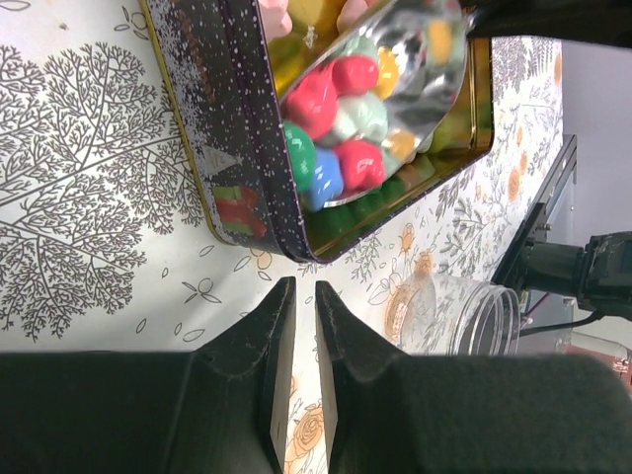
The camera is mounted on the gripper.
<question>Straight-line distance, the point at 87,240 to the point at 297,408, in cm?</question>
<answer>14.5</answer>
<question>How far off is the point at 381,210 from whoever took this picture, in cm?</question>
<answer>16.6</answer>
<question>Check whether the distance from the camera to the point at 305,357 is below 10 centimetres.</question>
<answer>no</answer>
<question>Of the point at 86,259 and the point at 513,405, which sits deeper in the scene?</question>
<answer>point at 86,259</answer>
